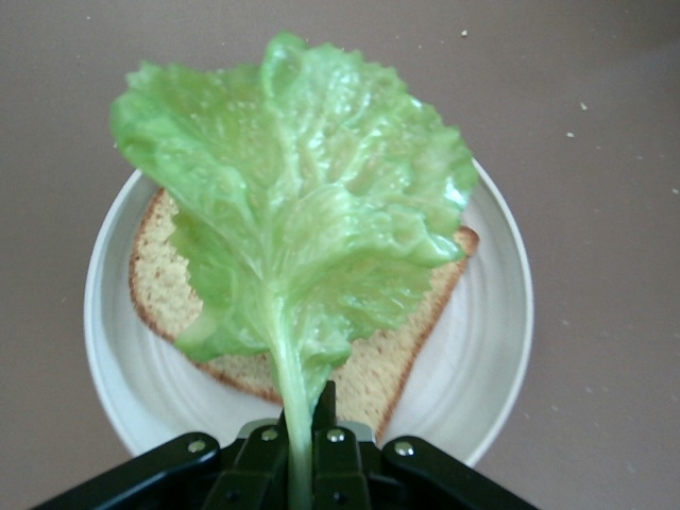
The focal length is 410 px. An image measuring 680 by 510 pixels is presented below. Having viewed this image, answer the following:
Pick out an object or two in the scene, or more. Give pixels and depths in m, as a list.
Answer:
- leaf (298, 192): 0.127 m
- bread (398, 362): 0.185 m
- plate (493, 352): 0.192 m

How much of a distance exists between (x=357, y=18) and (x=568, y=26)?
123 mm

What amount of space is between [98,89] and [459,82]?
0.197 m

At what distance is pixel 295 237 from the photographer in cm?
12.3

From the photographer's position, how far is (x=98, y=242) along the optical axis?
0.586ft

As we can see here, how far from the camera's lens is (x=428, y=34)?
0.760 feet

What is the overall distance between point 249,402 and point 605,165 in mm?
226

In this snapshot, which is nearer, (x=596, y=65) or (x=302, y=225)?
(x=302, y=225)

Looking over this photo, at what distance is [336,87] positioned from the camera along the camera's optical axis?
138mm

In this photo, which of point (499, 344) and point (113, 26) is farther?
point (113, 26)

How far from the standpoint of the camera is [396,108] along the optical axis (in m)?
0.142

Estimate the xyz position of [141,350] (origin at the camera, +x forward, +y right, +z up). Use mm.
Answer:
(192, -94, -44)

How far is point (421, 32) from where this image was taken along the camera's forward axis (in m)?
0.232

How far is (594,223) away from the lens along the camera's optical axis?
0.721 feet

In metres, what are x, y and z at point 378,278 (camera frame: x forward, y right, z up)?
(0.131, 0.012, -0.007)

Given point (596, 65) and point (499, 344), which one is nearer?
point (499, 344)

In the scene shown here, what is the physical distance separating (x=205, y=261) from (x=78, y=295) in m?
0.116

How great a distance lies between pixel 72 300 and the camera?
204 millimetres
